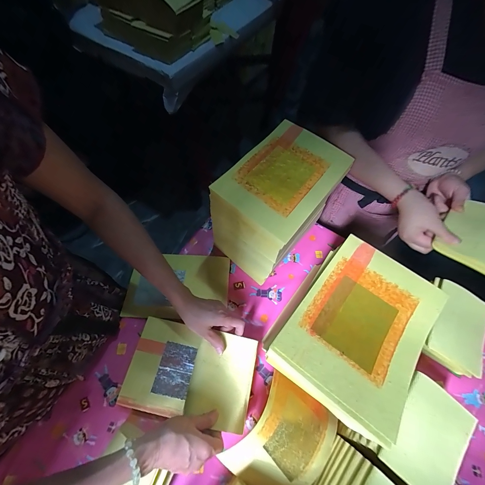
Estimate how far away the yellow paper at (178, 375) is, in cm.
46.4
